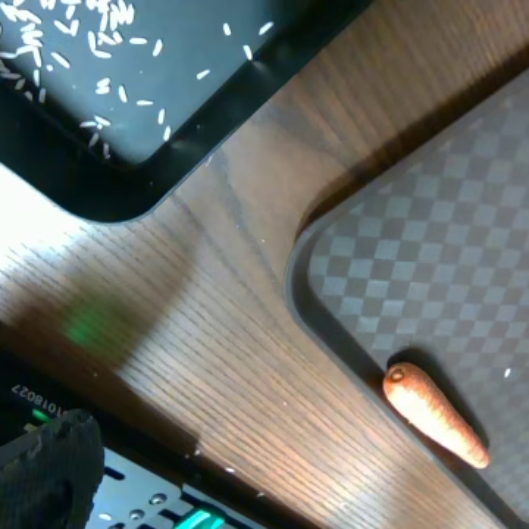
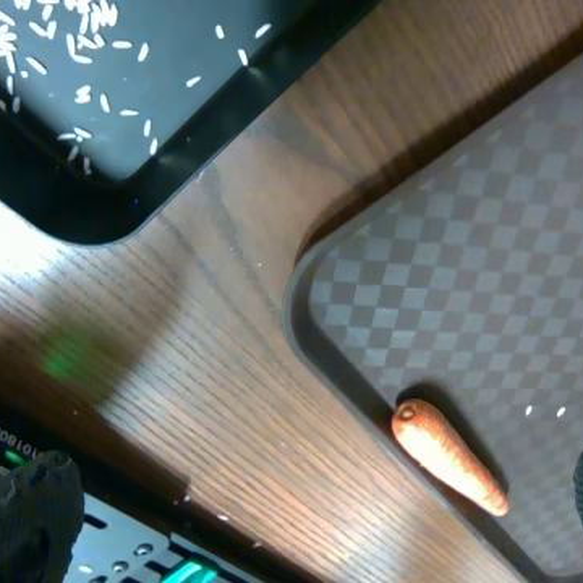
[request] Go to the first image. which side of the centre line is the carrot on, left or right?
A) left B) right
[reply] B) right
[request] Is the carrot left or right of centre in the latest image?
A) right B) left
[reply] A) right
